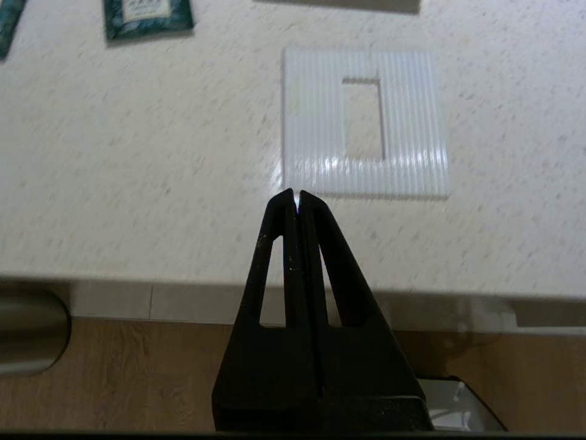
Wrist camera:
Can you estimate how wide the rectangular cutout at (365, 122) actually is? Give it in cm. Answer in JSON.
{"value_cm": 2.8}
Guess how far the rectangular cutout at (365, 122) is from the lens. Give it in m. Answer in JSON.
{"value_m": 0.311}
